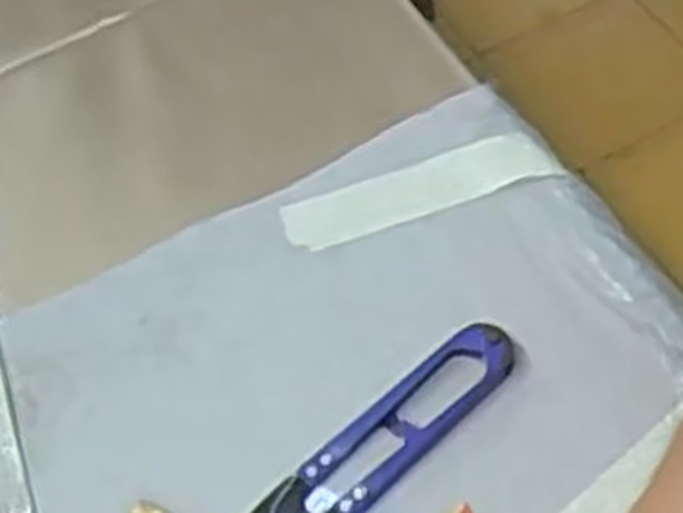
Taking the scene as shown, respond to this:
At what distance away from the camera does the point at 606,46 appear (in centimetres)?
139.8

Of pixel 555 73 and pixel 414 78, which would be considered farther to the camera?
pixel 555 73

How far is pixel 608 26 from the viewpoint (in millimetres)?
1413

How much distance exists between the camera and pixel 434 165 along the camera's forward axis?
15.76 inches

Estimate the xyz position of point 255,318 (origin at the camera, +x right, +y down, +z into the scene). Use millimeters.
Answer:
(-26, 19, 381)

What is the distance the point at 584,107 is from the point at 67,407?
104.6 cm

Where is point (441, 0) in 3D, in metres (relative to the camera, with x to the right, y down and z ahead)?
(0.117, -0.295, 1.464)

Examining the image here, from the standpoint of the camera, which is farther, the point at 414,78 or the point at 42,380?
the point at 414,78

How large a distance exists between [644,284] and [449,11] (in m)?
1.124

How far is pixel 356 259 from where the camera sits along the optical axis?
389mm

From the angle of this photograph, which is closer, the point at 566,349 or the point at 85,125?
the point at 566,349

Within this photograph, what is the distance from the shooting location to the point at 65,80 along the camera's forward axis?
1.458 feet

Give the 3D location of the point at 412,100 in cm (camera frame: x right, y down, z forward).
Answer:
(2.4, -5.3, 42.6)

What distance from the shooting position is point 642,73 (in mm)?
1373

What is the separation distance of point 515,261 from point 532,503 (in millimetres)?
78

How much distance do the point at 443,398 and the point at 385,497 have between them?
0.111 feet

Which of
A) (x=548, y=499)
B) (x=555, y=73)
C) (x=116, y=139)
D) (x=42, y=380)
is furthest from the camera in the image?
(x=555, y=73)

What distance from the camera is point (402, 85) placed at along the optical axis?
431 mm

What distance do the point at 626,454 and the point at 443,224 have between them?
93 millimetres

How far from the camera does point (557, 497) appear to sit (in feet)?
1.107

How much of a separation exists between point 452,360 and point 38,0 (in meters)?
0.217

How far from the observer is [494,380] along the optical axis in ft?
1.153

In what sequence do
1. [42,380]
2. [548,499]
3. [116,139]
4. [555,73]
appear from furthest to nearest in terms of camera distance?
1. [555,73]
2. [116,139]
3. [42,380]
4. [548,499]
